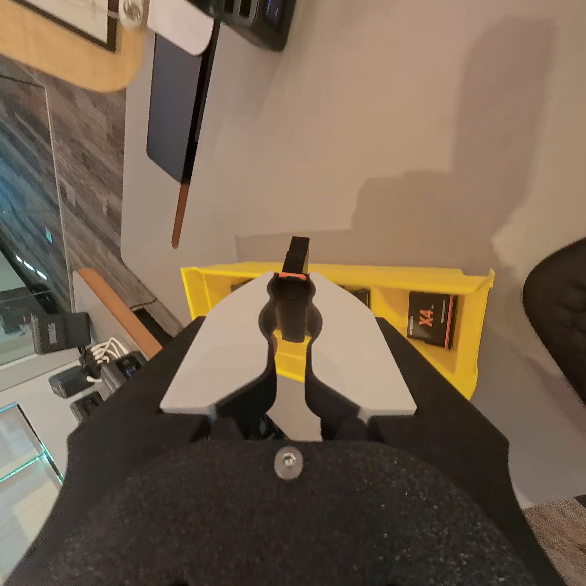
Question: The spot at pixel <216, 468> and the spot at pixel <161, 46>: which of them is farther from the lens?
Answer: I'd go with the spot at pixel <161, 46>.

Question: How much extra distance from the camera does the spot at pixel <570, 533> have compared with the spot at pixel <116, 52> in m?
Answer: Just about 0.616 m.

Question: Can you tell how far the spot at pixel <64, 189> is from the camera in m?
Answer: Close to 2.194 m.

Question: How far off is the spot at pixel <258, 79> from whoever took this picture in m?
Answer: Estimated at 0.274 m.

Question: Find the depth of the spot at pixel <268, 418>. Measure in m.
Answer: I'd estimate 0.476 m.

